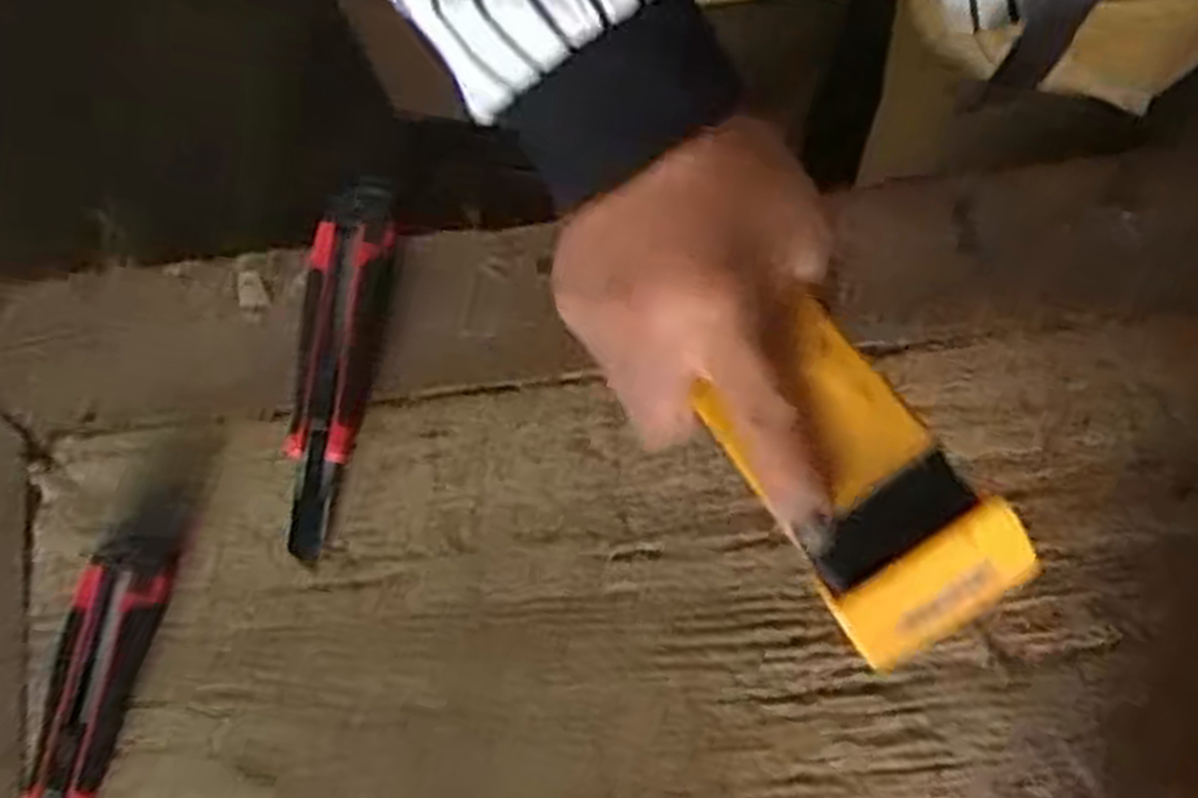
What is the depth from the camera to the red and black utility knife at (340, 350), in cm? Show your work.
Edge pixels: (365, 182), (309, 565)
Physical size across the line of sight ~ 19.1 cm
Size in the image = sqrt((365 - 309)**2 + (565 - 182)**2) = 387 px
Focal length ~ 1030 px
Distance from the camera = focal length * physical size / size in the image = 1030 * 19.1 / 387 = 50.8 cm
